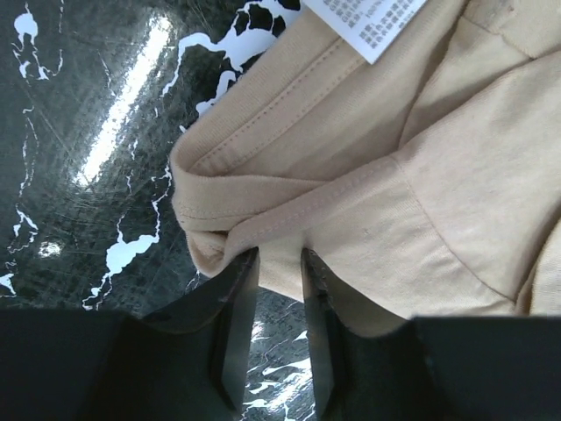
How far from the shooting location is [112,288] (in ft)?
0.504

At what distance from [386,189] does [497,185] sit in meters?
0.047

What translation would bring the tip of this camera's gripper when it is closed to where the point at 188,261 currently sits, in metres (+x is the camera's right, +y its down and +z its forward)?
(-0.040, 0.002, 0.002)

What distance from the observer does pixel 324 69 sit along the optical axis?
0.367ft

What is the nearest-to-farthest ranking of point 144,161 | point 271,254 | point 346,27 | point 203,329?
point 203,329 → point 346,27 → point 144,161 → point 271,254

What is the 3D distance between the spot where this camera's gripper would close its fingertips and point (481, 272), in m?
0.097

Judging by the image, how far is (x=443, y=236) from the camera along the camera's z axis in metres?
0.148

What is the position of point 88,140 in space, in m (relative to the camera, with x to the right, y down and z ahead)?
(-0.068, -0.026, 0.119)

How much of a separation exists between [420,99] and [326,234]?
0.062m

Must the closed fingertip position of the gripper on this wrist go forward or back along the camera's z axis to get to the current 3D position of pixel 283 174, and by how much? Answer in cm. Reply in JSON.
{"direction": "back", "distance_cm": 2.0}

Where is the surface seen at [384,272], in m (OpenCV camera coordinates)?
(0.046, 0.026, 0.154)

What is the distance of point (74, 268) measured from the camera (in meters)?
0.146

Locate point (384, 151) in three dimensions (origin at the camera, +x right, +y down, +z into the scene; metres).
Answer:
(0.039, -0.024, 0.129)

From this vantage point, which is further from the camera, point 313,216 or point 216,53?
point 313,216

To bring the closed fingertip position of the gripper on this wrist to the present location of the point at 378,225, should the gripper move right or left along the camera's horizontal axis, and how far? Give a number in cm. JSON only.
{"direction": "right", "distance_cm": 4.2}

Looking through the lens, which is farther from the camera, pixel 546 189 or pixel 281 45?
pixel 546 189

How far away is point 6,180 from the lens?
123 mm

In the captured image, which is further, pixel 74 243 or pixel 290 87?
pixel 74 243

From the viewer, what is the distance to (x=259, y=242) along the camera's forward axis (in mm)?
133

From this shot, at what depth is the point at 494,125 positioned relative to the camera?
0.125m

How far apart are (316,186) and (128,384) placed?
10.2cm

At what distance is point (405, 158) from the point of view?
127 mm

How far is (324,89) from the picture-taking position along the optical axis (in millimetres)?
115

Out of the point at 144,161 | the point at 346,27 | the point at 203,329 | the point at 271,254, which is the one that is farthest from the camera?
the point at 271,254

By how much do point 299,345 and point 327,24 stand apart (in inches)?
6.17

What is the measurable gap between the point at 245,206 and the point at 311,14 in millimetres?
68
